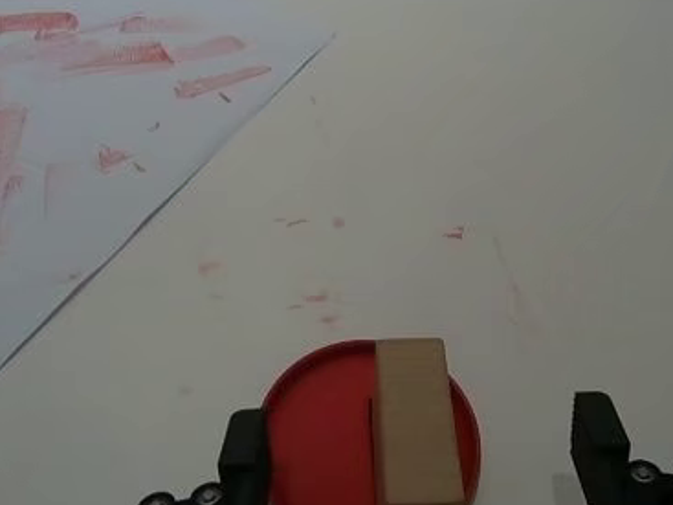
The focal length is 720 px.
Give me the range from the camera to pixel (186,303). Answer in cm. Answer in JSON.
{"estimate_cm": 24.2}
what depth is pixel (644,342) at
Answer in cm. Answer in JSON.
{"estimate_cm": 24.0}
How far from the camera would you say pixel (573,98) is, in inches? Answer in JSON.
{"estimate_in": 12.3}
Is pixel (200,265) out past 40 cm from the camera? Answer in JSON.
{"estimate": false}
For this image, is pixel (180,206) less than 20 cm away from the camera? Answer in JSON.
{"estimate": false}
